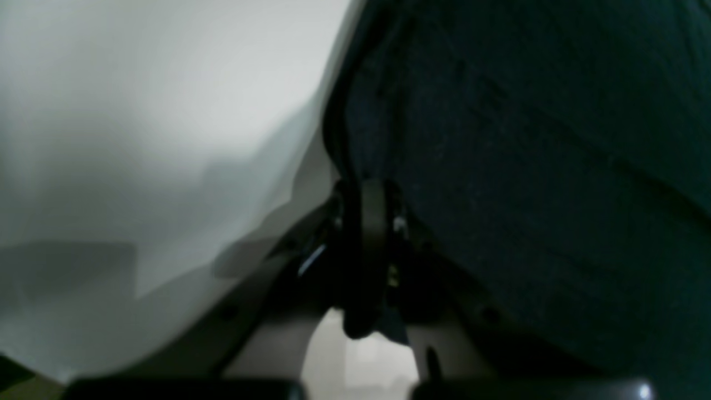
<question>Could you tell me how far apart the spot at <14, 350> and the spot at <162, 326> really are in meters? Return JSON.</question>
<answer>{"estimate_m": 0.050}</answer>
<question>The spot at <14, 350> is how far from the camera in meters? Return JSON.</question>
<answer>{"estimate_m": 0.105}</answer>
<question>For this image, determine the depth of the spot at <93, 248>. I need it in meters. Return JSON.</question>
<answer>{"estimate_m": 0.112}</answer>
